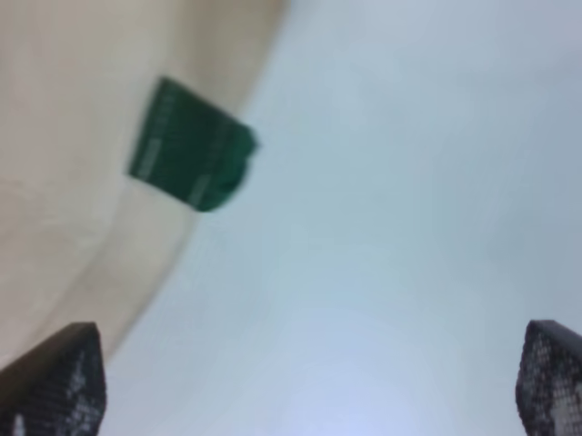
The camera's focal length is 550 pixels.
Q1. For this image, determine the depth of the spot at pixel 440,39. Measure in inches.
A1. ~9.6 inches.

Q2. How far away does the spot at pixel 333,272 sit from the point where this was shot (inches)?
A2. ~9.9 inches.

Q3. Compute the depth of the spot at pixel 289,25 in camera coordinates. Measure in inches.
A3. ~9.6 inches.

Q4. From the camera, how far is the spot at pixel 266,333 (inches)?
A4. ~10.0 inches.

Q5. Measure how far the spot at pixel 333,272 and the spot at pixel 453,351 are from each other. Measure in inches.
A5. ~2.5 inches.

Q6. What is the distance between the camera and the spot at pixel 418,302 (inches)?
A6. ~9.9 inches.

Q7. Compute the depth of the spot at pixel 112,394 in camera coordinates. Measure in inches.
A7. ~10.1 inches.

